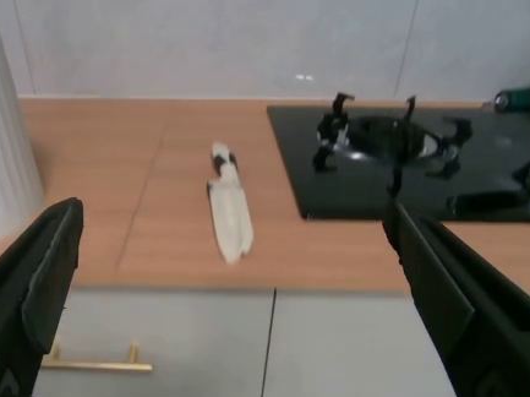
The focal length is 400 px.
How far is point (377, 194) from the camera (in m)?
0.480
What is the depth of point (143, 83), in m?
0.869
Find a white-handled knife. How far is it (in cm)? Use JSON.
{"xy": [234, 230], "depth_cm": 39.8}
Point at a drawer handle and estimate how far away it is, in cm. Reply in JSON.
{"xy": [116, 366], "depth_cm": 46.5}
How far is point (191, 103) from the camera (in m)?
0.785
